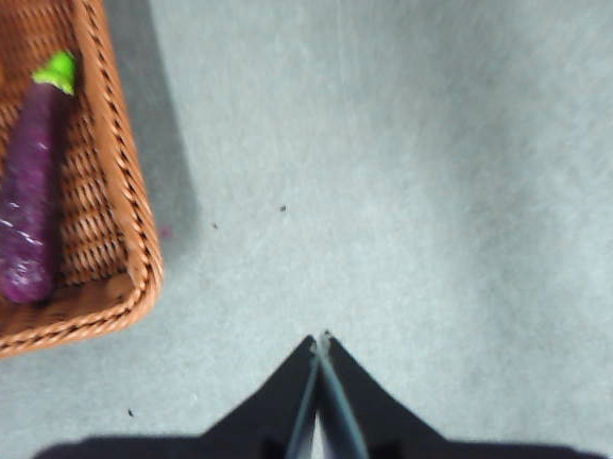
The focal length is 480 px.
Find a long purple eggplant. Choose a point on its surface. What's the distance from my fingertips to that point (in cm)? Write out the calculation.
Where the fingertips would meet: pixel (324, 346), depth ≈ 13.4 cm
Long purple eggplant: pixel (29, 191), depth ≈ 29.4 cm
Forward = object depth - fingertip depth = 29.4 - 13.4 = 16.0 cm
Right of the fingertips ≈ -18.0 cm
Down from the fingertips ≈ -6.4 cm
Straight-line distance = sqrt(forward^2 + right^2 + down^2) = sqrt(16.0^2 + (-18.0)^2 + (-6.4)^2) = 24.9 cm
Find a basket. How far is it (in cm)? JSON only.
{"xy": [116, 191], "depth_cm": 30.1}
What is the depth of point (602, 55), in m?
0.39
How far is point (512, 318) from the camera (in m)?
0.38
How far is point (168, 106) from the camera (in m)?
0.35
